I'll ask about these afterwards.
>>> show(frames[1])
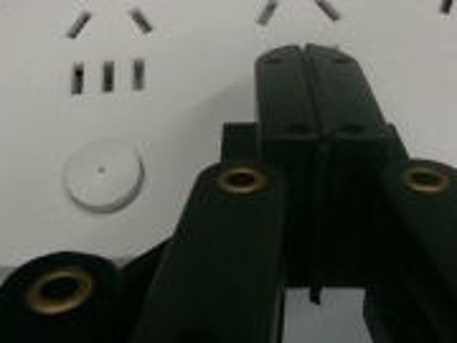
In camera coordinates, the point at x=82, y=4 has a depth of 13 centimeters.
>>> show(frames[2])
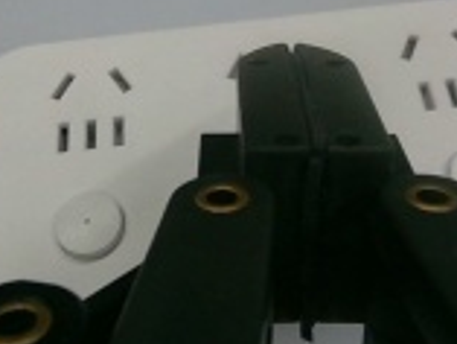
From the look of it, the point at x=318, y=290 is 9 centimeters from the camera.
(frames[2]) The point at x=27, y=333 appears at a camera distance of 6 centimeters.
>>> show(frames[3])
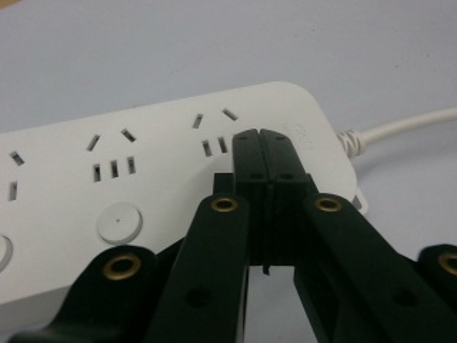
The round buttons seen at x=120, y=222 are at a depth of 11 centimeters.
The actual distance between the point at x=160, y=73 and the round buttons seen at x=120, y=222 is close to 11 centimeters.
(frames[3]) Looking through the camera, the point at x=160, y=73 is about 19 centimeters away.
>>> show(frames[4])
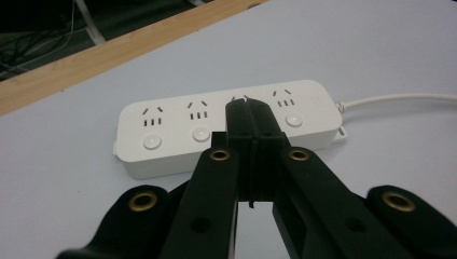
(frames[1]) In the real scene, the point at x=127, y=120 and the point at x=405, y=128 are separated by 6 centimeters, point to point.
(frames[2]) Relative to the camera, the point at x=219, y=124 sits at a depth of 15 centimeters.
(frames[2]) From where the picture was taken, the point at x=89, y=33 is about 20 centimeters away.
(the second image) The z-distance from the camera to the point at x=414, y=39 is 15 centimeters.
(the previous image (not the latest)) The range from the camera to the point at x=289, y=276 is 13 centimeters.
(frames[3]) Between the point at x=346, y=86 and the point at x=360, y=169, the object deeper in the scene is the point at x=346, y=86.
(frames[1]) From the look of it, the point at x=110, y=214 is 11 centimeters from the camera.
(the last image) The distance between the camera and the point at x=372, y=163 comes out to 22 centimeters.
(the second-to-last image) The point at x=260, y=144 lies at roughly 10 centimeters from the camera.
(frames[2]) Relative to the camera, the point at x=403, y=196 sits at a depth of 8 centimeters.
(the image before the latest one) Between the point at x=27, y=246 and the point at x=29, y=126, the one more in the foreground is the point at x=27, y=246.
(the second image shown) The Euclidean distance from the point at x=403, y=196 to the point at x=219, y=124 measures 8 centimeters.
